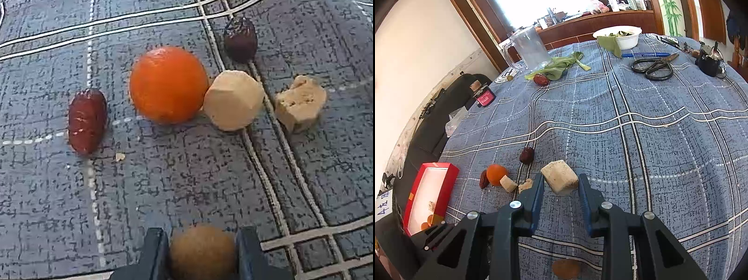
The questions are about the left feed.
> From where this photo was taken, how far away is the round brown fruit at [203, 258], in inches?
4.2 in
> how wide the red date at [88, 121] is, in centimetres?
1.8 cm
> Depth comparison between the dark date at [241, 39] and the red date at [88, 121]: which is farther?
The dark date
